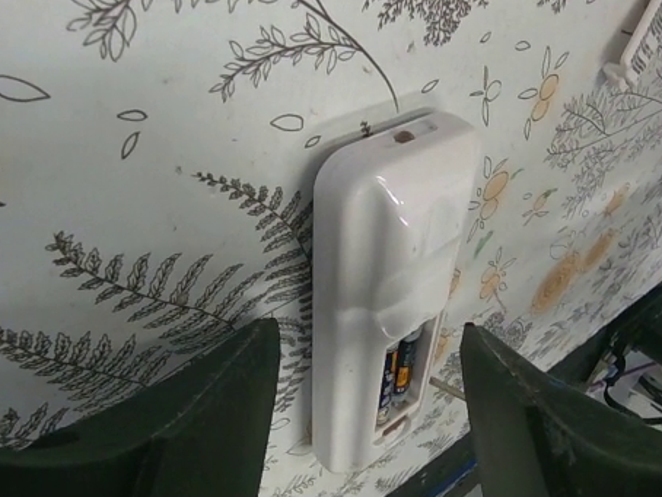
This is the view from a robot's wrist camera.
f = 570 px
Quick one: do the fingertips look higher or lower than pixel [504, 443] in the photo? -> higher
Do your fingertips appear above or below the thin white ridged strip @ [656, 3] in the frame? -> below
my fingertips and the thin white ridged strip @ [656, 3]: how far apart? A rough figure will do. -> 0.15m
